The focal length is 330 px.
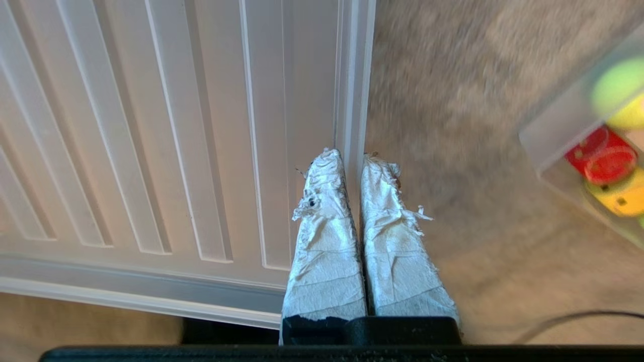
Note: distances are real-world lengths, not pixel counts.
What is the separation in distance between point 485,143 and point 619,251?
0.29m

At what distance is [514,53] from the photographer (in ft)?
1.07

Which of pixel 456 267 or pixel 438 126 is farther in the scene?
pixel 456 267

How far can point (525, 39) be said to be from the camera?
0.32m

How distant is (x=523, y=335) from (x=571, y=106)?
479 millimetres

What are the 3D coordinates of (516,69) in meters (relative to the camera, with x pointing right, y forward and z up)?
(0.203, 0.336, 0.121)

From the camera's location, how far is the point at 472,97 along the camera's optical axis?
1.173 ft

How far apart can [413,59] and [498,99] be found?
4.26 inches

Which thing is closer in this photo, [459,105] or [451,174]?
[459,105]

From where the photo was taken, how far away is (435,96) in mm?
360

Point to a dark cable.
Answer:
[598,313]

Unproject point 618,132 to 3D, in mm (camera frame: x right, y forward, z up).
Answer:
(301, 327, 53)

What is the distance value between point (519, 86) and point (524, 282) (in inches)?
13.40

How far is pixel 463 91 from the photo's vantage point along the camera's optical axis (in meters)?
0.35

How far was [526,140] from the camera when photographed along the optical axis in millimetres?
368

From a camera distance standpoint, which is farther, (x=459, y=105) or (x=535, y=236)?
(x=535, y=236)

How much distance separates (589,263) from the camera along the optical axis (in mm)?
490

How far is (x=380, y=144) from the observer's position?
15.74 inches
